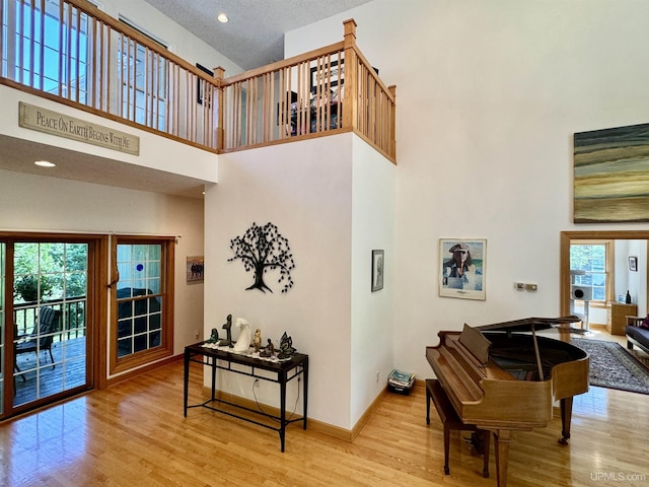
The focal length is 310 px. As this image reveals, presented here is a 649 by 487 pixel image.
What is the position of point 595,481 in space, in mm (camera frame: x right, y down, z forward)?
(2193, 1922, 2471)

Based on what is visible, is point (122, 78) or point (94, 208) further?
point (94, 208)

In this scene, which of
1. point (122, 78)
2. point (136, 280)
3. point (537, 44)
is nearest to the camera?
point (122, 78)

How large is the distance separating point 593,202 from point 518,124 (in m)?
1.21

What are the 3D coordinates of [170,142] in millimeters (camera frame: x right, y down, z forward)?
(-1666, -1094, 3314)

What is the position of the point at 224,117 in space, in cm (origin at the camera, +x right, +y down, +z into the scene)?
(-129, -164, 396)

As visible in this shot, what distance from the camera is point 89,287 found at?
161 inches

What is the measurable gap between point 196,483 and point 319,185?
9.24 ft

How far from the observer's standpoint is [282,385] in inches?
112

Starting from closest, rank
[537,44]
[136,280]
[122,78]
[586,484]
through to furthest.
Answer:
1. [586,484]
2. [122,78]
3. [537,44]
4. [136,280]

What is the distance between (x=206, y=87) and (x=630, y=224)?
5.06 m

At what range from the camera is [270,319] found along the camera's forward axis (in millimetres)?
3471

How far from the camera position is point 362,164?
3262mm

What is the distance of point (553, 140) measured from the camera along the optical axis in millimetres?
3559

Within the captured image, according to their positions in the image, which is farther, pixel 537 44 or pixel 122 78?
pixel 537 44

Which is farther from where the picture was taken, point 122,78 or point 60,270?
point 60,270

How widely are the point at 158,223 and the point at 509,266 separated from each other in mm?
4976

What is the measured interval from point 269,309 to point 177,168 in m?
1.88

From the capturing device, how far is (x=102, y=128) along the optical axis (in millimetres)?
2740

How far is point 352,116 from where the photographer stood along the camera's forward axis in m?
3.02

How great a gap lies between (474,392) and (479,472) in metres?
0.92

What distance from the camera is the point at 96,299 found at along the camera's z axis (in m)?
4.10

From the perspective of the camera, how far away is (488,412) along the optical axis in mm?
2139
